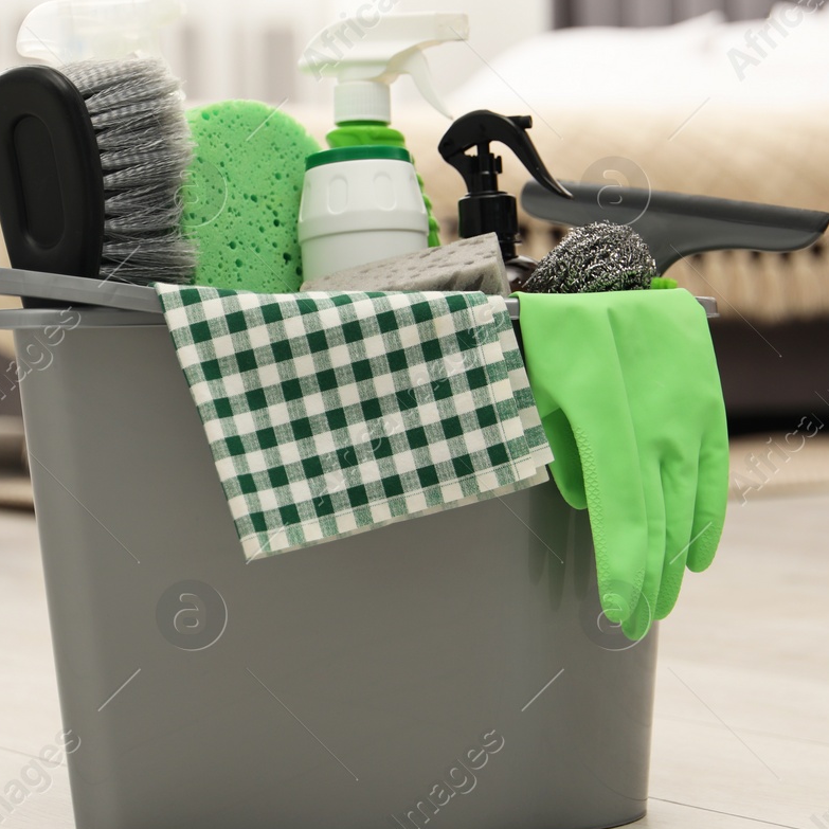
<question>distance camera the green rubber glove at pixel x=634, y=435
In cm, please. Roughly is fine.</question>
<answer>141 centimetres.</answer>
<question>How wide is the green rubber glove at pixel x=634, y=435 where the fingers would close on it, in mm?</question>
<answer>89 millimetres.</answer>
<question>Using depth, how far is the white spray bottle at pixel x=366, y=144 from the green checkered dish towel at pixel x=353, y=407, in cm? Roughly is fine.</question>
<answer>19 centimetres.</answer>
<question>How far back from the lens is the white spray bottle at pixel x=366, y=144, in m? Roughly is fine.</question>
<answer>1.52 metres.</answer>
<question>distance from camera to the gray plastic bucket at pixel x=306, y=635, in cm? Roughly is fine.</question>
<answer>143 centimetres.</answer>
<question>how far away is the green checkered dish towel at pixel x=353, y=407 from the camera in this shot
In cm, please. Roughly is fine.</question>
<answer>140 centimetres.</answer>
